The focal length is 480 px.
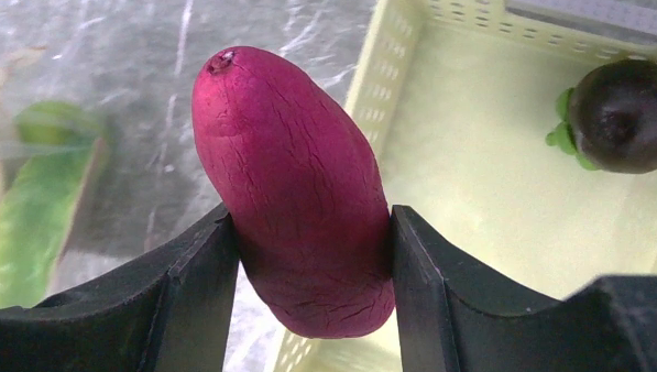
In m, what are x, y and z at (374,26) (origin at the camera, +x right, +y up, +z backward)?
(0.026, 0.087, -0.256)

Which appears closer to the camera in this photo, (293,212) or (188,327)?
(188,327)

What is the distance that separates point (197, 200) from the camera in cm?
40.3

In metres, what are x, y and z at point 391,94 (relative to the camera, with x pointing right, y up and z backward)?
(0.043, 0.063, -0.321)

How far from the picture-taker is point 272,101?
0.103 meters

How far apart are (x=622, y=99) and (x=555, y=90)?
2.49 inches

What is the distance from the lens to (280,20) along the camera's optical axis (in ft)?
1.186

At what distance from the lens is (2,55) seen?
455mm

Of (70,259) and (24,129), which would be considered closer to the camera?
(24,129)

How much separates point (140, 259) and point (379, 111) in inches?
9.14

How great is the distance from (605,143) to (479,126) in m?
0.087

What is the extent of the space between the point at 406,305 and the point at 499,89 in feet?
0.798

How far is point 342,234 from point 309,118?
0.108 feet

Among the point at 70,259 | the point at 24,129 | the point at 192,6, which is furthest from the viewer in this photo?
the point at 70,259

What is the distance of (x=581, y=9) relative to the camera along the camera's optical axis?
223 millimetres

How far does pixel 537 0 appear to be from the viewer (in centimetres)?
22.9

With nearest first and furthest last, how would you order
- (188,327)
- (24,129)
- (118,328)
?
(118,328) → (188,327) → (24,129)

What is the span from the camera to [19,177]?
1.008 ft

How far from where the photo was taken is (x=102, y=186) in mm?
433

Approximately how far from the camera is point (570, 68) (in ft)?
0.989

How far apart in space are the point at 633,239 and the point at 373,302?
240 millimetres

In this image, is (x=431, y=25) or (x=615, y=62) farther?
(x=431, y=25)

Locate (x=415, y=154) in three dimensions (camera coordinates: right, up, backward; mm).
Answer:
(62, 23, -339)
